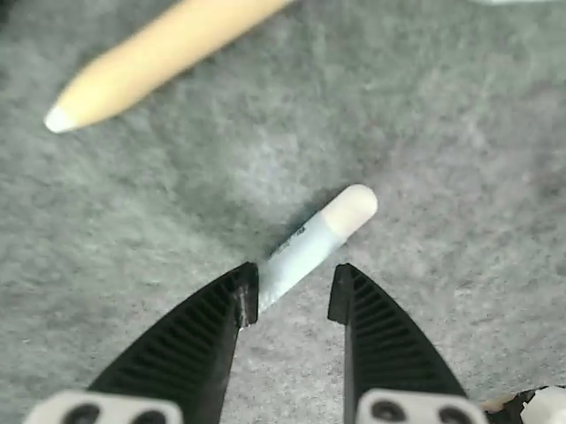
Operator: A gripper sweeps horizontally across the image from the right edge to the left edge. Which does it pass first, the tan pen at pixel column 159, row 49 or the white pen at pixel column 309, row 243?
Robot: The white pen.
Operator: If the image is rotated 180 degrees, which side of the tan pen at pixel column 159, row 49 does the white pen at pixel column 309, row 243 end up on: left or right?
Robot: Left.
Operator: If you cropped rows off the bottom of the photo one at a time, which of the tan pen at pixel column 159, row 49 or the white pen at pixel column 309, row 243 would disappear first?
Robot: The white pen.
